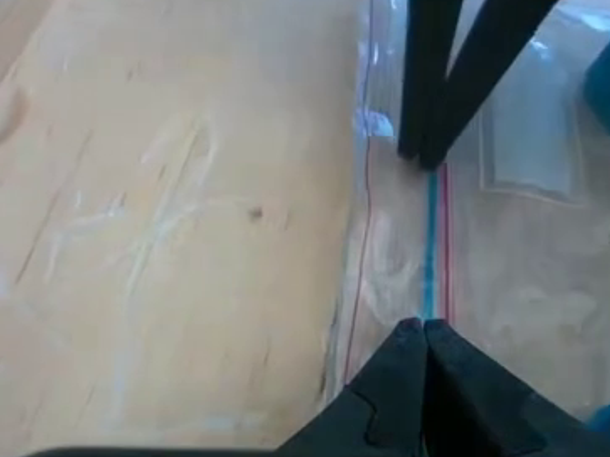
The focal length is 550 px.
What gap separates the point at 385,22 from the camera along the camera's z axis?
162 mm

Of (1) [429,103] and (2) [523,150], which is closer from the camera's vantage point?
(1) [429,103]

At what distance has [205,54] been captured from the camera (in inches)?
6.01

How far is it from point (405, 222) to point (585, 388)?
0.183 feet

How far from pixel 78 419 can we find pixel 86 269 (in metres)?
0.032

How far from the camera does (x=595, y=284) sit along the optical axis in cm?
12.4

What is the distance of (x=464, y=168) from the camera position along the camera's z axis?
0.139m

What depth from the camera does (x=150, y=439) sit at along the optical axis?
0.110 m

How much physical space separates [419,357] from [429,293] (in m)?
0.042

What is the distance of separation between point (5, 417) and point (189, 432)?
3.5cm

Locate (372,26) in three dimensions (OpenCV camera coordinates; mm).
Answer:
(20, -59, 161)

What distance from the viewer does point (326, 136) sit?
0.469 ft

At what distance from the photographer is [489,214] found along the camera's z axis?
0.435ft

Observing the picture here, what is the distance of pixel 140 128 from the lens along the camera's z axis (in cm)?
14.0

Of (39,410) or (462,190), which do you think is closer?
(39,410)

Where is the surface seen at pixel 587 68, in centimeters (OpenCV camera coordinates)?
(8.4, -4.8, 15.5)

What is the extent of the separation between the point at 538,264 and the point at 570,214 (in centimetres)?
1.8

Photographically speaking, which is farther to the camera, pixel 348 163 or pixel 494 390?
pixel 348 163

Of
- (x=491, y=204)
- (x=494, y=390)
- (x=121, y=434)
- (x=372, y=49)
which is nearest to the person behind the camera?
(x=494, y=390)

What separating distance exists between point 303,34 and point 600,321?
0.364 feet

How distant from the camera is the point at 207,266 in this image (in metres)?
0.127

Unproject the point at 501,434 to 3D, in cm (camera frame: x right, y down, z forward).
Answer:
(2.3, 2.4, 5.9)

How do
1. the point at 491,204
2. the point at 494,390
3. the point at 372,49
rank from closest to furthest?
the point at 494,390 → the point at 491,204 → the point at 372,49
